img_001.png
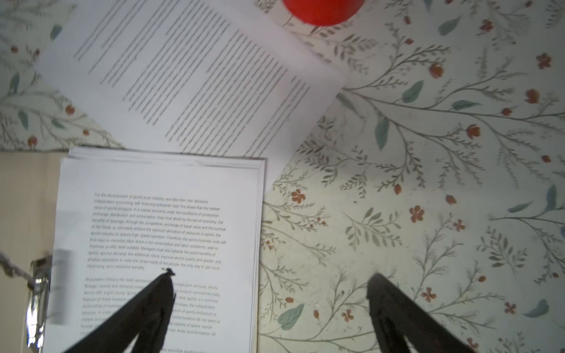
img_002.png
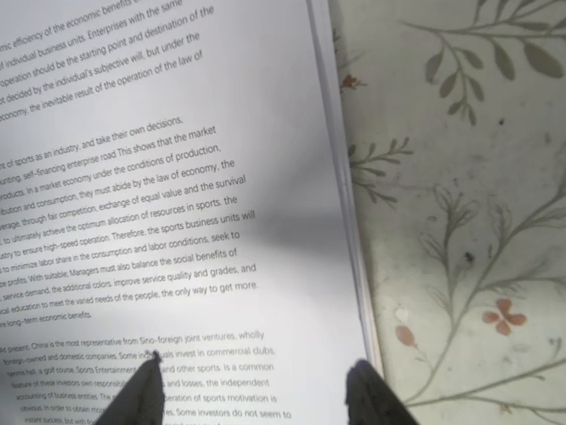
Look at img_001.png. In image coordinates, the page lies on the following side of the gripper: left.
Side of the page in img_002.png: left.
